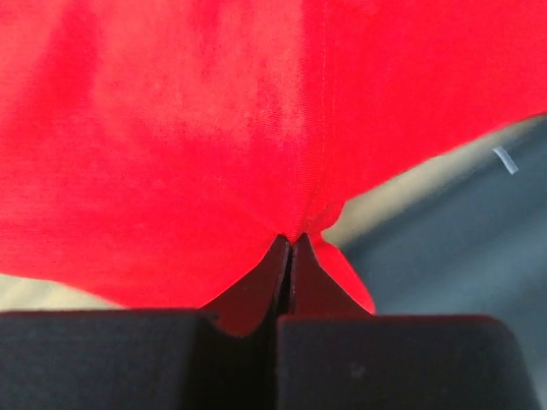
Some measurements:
For alignment with the red cloth at x=192, y=101, the direction of travel is left.
Measured from the camera, the red cloth at x=192, y=101 is 7 in away.
